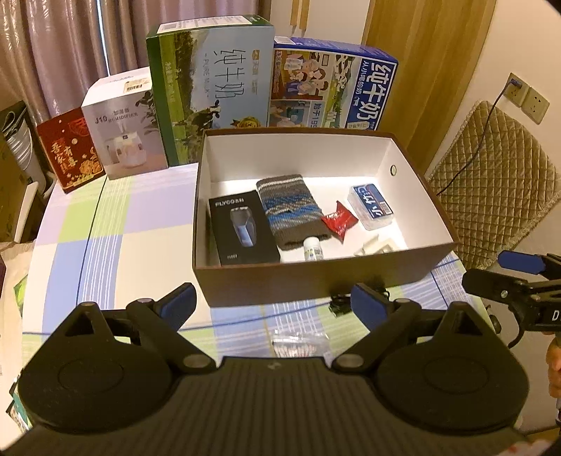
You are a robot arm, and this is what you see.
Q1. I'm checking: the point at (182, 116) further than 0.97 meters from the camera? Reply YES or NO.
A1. NO

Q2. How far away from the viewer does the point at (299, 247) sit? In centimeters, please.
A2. 40.5 centimeters from the camera.

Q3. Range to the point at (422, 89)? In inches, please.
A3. About 25.0 inches from the camera.

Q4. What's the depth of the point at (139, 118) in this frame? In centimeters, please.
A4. The camera is 38.6 centimeters from the point at (139, 118).

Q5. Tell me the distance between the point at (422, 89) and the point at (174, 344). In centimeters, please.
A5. Approximately 87.2 centimeters.

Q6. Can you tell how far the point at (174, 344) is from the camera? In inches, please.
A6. I'd say 2.6 inches.

